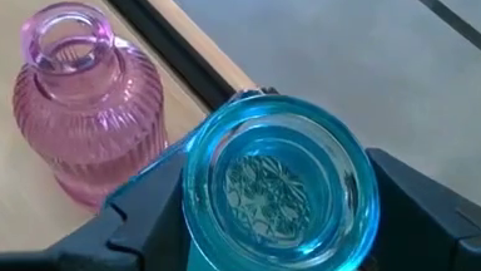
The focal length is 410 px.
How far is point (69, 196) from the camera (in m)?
0.232
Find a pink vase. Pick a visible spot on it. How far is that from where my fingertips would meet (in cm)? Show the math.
Where the fingertips would meet: pixel (274, 170), depth ≈ 10.9 cm
Pink vase: pixel (83, 107), depth ≈ 15.2 cm
Ahead = object depth - fingertip depth = 15.2 - 10.9 = 4.3 cm
Right of the fingertips ≈ -6.8 cm
Down from the fingertips ≈ -1.6 cm
Total distance = √(ahead² + right² + down²) = √(4.3² + (-6.8)² + (-1.6)²) = 8.2 cm
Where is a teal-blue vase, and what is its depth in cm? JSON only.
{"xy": [279, 187], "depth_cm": 9.2}
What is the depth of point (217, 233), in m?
0.082
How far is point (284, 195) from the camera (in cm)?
9.1
